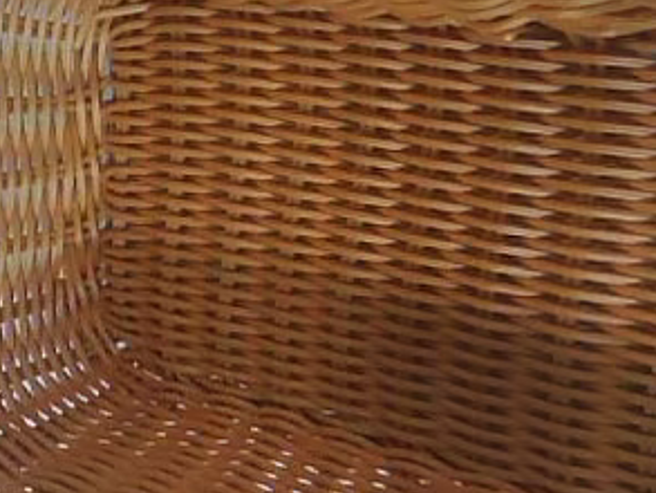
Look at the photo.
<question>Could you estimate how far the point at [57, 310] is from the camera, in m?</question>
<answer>0.372m</answer>
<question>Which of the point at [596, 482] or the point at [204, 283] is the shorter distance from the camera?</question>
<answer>the point at [596, 482]</answer>
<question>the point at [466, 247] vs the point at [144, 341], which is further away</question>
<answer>the point at [144, 341]</answer>
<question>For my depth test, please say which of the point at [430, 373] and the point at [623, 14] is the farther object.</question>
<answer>the point at [430, 373]</answer>
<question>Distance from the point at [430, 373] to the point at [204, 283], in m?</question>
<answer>0.082m</answer>
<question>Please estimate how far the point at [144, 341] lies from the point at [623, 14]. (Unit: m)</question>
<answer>0.185m</answer>
